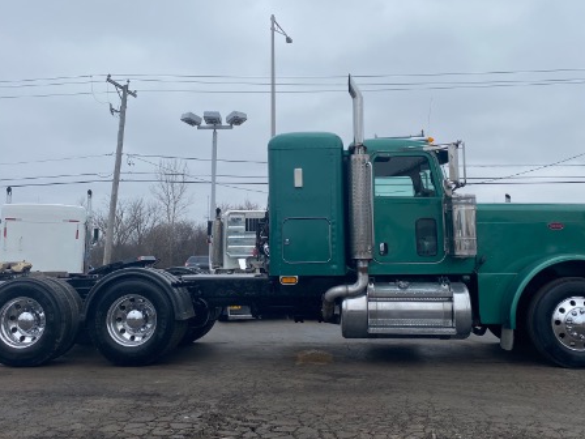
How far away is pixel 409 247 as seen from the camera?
8.56 m

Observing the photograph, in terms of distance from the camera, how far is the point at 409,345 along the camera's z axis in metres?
10.6

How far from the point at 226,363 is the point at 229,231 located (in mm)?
6566

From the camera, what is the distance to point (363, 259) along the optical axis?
333 inches

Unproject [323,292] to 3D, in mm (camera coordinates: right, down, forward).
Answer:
(403, 950, 8839)

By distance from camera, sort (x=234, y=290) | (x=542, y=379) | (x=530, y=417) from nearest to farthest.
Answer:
(x=530, y=417) < (x=542, y=379) < (x=234, y=290)

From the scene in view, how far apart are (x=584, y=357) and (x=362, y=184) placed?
3.38 metres

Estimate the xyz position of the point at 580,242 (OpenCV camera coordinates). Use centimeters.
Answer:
(365, 29, 850)

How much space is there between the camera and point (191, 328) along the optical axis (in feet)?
34.0

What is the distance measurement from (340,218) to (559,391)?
3.22 metres

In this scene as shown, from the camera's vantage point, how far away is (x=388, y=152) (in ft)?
28.2

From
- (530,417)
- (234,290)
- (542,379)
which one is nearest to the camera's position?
(530,417)

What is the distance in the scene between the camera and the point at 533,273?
8121mm

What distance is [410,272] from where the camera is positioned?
337 inches

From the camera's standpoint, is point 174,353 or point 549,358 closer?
point 549,358

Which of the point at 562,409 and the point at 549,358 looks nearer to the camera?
the point at 562,409

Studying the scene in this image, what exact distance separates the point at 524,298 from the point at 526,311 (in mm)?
184

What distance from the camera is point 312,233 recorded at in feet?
28.0

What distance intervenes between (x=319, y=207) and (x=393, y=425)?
3.49 meters

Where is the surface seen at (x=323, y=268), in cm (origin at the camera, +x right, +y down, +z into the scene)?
(39, 62, 853)

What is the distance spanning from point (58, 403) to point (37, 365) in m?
2.40

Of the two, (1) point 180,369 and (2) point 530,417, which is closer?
(2) point 530,417

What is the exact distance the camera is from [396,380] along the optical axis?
24.8ft
